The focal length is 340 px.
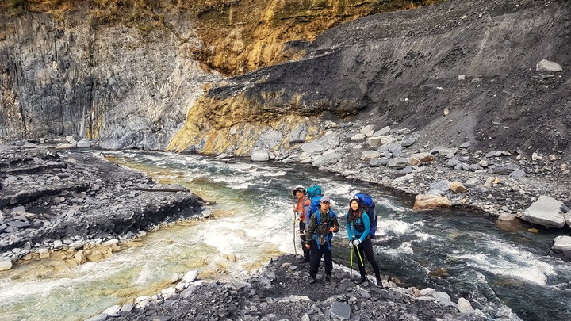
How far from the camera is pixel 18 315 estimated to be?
6.54 m

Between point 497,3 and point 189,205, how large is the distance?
20.9m

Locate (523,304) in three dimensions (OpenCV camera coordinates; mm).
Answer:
(4649, 2816, 6719)

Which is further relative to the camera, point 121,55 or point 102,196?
point 121,55

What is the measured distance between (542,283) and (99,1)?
1648 inches

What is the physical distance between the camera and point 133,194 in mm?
12672

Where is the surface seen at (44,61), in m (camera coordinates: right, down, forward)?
(-25.59, -10.51, 36.50)

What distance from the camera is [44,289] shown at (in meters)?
7.39

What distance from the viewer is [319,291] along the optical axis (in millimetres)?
6812

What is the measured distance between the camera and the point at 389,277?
25.8 feet

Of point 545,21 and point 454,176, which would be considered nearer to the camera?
point 454,176

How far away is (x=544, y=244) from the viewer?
30.4 feet

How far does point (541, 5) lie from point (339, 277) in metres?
20.3

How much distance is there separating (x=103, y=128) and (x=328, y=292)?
34.2m

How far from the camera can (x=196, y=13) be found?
112 ft

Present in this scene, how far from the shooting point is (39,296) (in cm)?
714

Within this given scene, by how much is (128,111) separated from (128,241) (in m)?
26.4

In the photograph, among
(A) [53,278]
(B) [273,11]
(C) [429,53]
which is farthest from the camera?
(B) [273,11]

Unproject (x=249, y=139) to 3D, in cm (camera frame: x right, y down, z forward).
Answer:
(-271, -161, 2586)

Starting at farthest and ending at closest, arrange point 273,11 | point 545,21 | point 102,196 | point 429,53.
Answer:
point 273,11
point 429,53
point 545,21
point 102,196

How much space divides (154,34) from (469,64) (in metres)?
29.0

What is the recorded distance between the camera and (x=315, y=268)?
6.98 m
